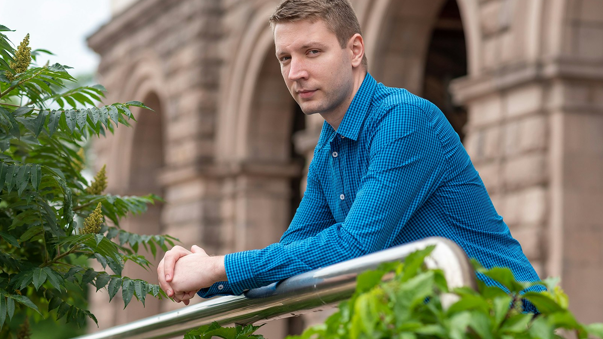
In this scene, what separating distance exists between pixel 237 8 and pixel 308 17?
11169mm

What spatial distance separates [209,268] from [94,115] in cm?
70

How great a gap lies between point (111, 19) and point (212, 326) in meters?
15.5

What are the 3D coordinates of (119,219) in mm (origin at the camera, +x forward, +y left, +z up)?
(3518, 741, -205)

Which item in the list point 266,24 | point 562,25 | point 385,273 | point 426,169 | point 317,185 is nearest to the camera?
point 385,273

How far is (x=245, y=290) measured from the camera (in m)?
2.09

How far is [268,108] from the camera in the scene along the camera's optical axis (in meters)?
12.9

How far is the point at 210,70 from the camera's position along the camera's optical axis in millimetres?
13585

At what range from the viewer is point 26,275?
2488mm

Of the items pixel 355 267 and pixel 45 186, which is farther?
pixel 45 186

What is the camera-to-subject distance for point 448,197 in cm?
212

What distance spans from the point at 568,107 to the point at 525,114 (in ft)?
1.27

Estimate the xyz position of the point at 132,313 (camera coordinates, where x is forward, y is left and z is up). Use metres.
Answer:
(15.25, 2.99, -2.55)

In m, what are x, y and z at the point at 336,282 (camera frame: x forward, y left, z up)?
(1.70, -0.07, -0.22)

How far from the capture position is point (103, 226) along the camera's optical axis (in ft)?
10.1

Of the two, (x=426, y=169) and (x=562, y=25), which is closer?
(x=426, y=169)

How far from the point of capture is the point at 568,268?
6.96 meters

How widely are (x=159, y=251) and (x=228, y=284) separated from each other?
35.1 feet

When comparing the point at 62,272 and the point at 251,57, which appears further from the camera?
the point at 251,57

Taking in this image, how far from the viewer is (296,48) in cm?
224

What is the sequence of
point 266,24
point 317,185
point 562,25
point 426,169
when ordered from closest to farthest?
point 426,169, point 317,185, point 562,25, point 266,24

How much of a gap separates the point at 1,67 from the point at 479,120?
5745mm

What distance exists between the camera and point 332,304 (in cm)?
177
